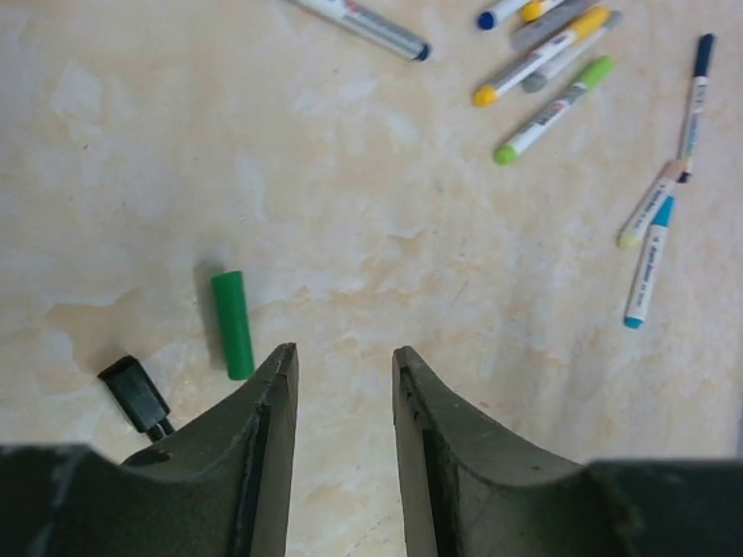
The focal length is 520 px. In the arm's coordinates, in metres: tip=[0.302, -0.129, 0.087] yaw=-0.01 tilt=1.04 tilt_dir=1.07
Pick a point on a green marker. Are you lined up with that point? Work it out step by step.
Green marker: pixel (521, 140)
Going straight down, the gripper lands at: (249, 342)
Error right in the image ≈ 0.177 m
Error up in the image ≈ 0.106 m
Image right, in the arm's axes = (cos(yaw), sin(yaw)) = (cos(-0.01), sin(-0.01)) = (1.000, -0.010)
Image up, in the arm's axes = (-sin(yaw), cos(yaw)) = (0.010, 1.000)
Move = error right · image right + error up · image up = 0.177 · (1.000, -0.010) + 0.106 · (0.010, 1.000) = (0.178, 0.104) m
Goal = tip + move = (0.302, -0.129) + (0.178, 0.104) = (0.480, -0.025) m
Distance to move = √(0.178² + 0.104²) = 0.206 m
Lined up (within 0.02 m)? 0.206 ≥ 0.02, so no
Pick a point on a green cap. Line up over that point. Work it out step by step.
Green cap: pixel (593, 73)
Going straight down, the gripper lands at: (249, 342)
Error right in the image ≈ 0.256 m
Error up in the image ≈ 0.164 m
Image right, in the arm's axes = (cos(yaw), sin(yaw)) = (cos(-0.01), sin(-0.01)) = (1.000, -0.010)
Image up, in the arm's axes = (-sin(yaw), cos(yaw)) = (0.010, 1.000)
Move = error right · image right + error up · image up = 0.256 · (1.000, -0.010) + 0.164 · (0.010, 1.000) = (0.258, 0.161) m
Goal = tip + move = (0.302, -0.129) + (0.258, 0.161) = (0.560, 0.032) m
Distance to move = √(0.258² + 0.161²) = 0.304 m
Already lined up (within 0.02 m)? 0.304 ≥ 0.02, so no
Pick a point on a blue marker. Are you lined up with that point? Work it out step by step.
Blue marker: pixel (658, 233)
Going straight down, the gripper lands at: (249, 342)
Error right in the image ≈ 0.384 m
Error up in the image ≈ 0.064 m
Image right, in the arm's axes = (cos(yaw), sin(yaw)) = (cos(-0.01), sin(-0.01)) = (1.000, -0.010)
Image up, in the arm's axes = (-sin(yaw), cos(yaw)) = (0.010, 1.000)
Move = error right · image right + error up · image up = 0.384 · (1.000, -0.010) + 0.064 · (0.010, 1.000) = (0.385, 0.060) m
Goal = tip + move = (0.302, -0.129) + (0.385, 0.060) = (0.687, -0.069) m
Distance to move = √(0.385² + 0.060²) = 0.390 m
Lined up (within 0.02 m)? 0.390 ≥ 0.02, so no
